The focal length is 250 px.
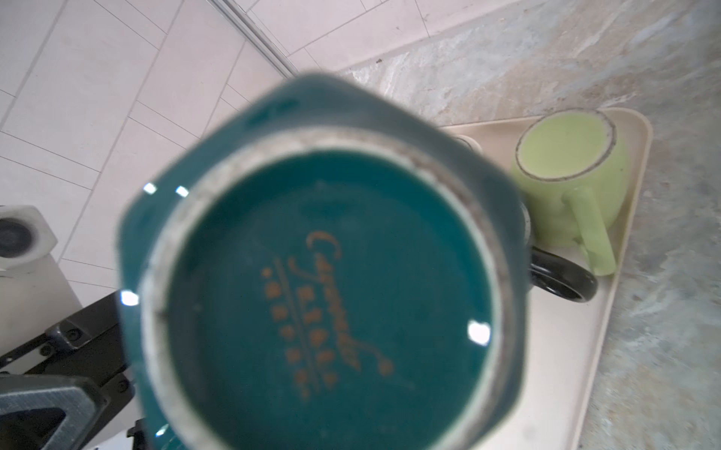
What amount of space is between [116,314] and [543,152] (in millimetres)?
342

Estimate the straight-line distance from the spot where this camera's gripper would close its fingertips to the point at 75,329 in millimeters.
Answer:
192

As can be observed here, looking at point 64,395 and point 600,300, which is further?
point 600,300

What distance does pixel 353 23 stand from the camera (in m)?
0.523

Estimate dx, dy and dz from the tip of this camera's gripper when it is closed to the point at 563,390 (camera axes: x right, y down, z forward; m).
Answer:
(0.190, 0.069, 0.124)

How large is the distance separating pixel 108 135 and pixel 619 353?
82.5 cm

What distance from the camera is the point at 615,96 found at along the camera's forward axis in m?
0.261

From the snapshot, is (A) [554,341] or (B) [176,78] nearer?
(A) [554,341]

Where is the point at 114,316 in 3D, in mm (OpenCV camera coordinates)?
(-174, 51, 189)

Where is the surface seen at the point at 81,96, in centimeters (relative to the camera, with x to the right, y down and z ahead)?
(-50.3, -26.3, 48.0)

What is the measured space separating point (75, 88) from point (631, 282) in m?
0.849

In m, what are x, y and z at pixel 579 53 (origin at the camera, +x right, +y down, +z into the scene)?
(0.271, -0.206, 0.295)

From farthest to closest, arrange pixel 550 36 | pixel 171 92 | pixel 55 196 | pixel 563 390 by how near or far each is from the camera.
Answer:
pixel 171 92 > pixel 55 196 > pixel 550 36 > pixel 563 390

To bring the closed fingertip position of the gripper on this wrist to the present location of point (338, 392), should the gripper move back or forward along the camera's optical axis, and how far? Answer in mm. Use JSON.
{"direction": "back", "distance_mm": 47}

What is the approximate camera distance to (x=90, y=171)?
1.661ft

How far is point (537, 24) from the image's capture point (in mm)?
337

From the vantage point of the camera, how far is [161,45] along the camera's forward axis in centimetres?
54.2

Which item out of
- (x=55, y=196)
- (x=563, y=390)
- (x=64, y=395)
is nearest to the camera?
(x=64, y=395)

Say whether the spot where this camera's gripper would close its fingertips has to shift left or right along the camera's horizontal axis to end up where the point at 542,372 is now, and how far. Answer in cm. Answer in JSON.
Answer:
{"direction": "right", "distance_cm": 18.1}

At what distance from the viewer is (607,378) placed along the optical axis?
0.207 metres

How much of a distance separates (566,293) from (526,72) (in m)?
0.276

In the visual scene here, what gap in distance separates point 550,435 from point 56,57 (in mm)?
868

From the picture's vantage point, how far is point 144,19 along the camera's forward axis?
1.694 ft

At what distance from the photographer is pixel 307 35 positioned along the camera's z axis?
0.596 meters

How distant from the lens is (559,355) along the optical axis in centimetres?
22.6

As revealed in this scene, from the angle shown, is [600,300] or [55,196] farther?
[55,196]

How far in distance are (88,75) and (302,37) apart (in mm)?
434
